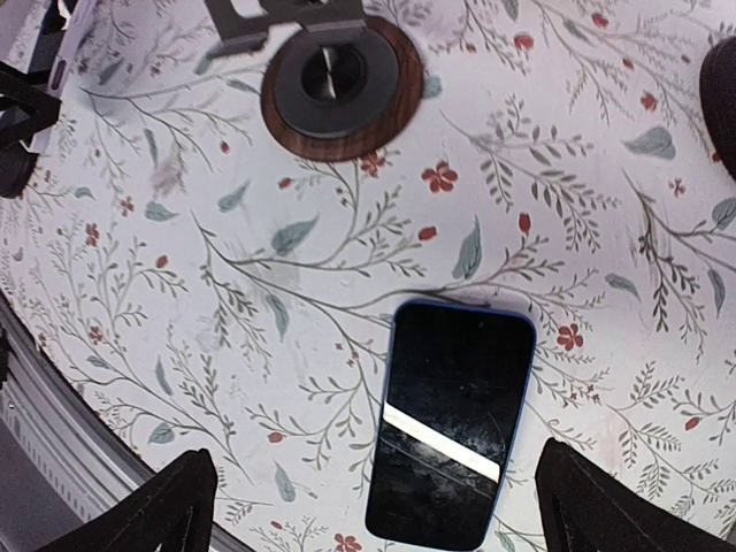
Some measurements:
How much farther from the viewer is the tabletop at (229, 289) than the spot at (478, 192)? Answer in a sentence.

The range offset of the tabletop at (229, 289) beyond the spot at (478, 192) is 0.033 m.

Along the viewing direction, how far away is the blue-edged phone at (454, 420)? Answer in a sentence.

As far as I can tell, the blue-edged phone at (454, 420) is 0.184 m from the camera.

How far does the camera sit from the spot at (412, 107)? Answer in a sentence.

In camera coordinates, the spot at (412, 107) has a depth of 0.190 m.

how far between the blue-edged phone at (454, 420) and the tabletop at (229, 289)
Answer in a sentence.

From the blue-edged phone at (454, 420) to the tabletop at (229, 289) it is 0.145 m.

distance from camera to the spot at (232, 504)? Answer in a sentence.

The estimated depth of the spot at (232, 504) from the camera is 0.227 m.

